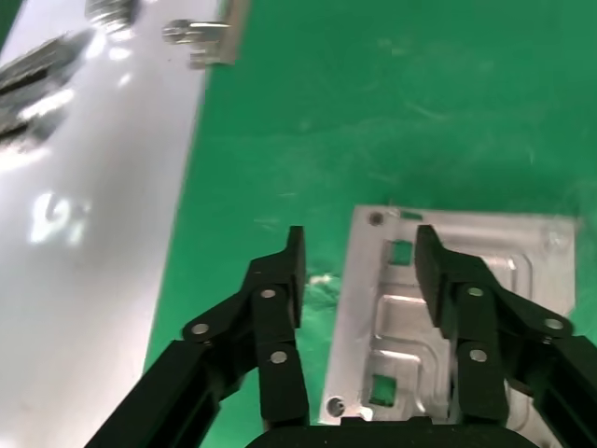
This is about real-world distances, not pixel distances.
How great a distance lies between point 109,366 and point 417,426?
12.46 inches

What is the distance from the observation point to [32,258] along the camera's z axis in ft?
1.328

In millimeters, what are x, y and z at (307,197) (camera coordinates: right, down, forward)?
(6, -16, 247)

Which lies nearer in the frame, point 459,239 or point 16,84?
point 459,239

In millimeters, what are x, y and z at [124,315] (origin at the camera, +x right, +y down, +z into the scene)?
(-142, 76, 345)

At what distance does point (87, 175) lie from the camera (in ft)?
1.431

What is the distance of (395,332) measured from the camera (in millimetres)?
186

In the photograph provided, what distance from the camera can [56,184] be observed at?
0.442m

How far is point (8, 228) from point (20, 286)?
7.4 centimetres

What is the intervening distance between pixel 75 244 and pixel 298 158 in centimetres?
25.7

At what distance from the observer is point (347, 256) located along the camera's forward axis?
0.671 ft

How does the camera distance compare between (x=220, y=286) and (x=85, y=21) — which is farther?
(x=85, y=21)

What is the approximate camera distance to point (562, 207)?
0.635 feet

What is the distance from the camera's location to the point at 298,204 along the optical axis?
0.811ft

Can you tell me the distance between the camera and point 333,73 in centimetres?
27.5

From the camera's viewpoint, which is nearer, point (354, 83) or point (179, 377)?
point (179, 377)

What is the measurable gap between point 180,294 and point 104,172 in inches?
9.40

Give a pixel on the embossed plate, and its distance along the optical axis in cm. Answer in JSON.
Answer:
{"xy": [402, 318], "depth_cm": 18.7}
